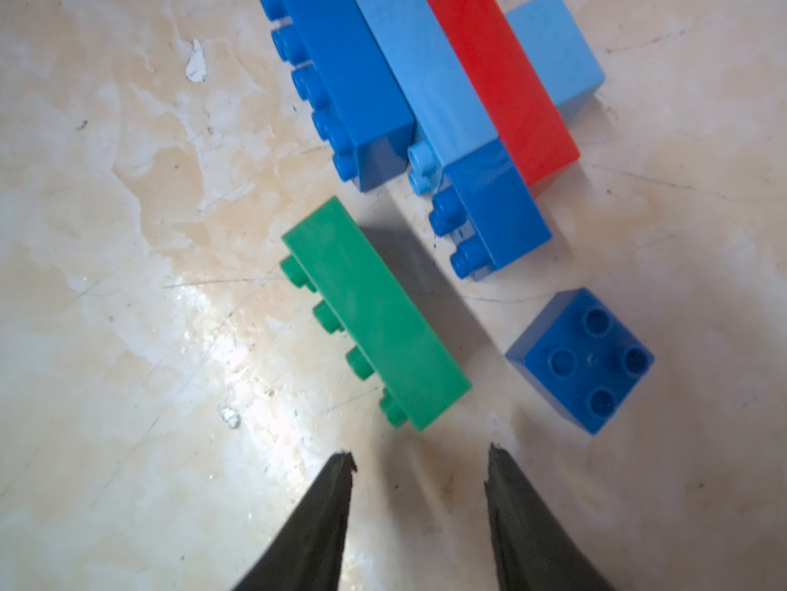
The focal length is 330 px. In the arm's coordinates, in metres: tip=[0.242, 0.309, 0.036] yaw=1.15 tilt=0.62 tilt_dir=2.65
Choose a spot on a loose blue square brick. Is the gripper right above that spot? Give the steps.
Loose blue square brick: pixel (581, 358)
Where the gripper would land: (413, 452)
Error right in the picture ≈ 0.052 m
Error up in the picture ≈ 0.032 m
Picture right, in the arm's axes = (cos(yaw), sin(yaw)) = (cos(1.15), sin(1.15)) = (0.408, 0.913)
Picture up, in the arm's axes = (-sin(yaw), cos(yaw)) = (-0.913, 0.408)
Move = error right · picture right + error up · picture up = 0.052 · (0.408, 0.913) + 0.032 · (-0.913, 0.408) = (-0.008, 0.061) m
Goal = tip + move = (0.242, 0.309) + (-0.008, 0.061) = (0.234, 0.370) m
Distance to move = √((-0.008)² + 0.061²) = 0.062 m
Lined up (within 0.02 m)? 0.062 ≥ 0.02, so no
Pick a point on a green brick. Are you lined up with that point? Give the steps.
Green brick: pixel (374, 311)
Where the gripper would land: (413, 452)
Error right in the picture ≈ -0.013 m
Error up in the picture ≈ 0.044 m
Picture right, in the arm's axes = (cos(yaw), sin(yaw)) = (cos(1.15), sin(1.15)) = (0.408, 0.913)
Picture up, in the arm's axes = (-sin(yaw), cos(yaw)) = (-0.913, 0.408)
Move = error right · picture right + error up · picture up = -0.013 · (0.408, 0.913) + 0.044 · (-0.913, 0.408) = (-0.045, 0.006) m
Goal = tip + move = (0.242, 0.309) + (-0.045, 0.006) = (0.197, 0.315) m
Distance to move = √((-0.045)² + 0.006²) = 0.045 m
Lined up (within 0.02 m)? 0.045 ≥ 0.02, so no
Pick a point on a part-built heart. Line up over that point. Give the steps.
Part-built heart: pixel (440, 86)
Where the gripper would land: (413, 452)
Error right in the picture ≈ 0.006 m
Error up in the picture ≈ 0.109 m
Picture right, in the arm's axes = (cos(yaw), sin(yaw)) = (cos(1.15), sin(1.15)) = (0.408, 0.913)
Picture up, in the arm's axes = (-sin(yaw), cos(yaw)) = (-0.913, 0.408)
Move = error right · picture right + error up · picture up = 0.006 · (0.408, 0.913) + 0.109 · (-0.913, 0.408) = (-0.097, 0.050) m
Goal = tip + move = (0.242, 0.309) + (-0.097, 0.050) = (0.145, 0.359) m
Distance to move = √((-0.097)² + 0.050²) = 0.109 m
Already lined up (within 0.02 m)? 0.109 ≥ 0.02, so no
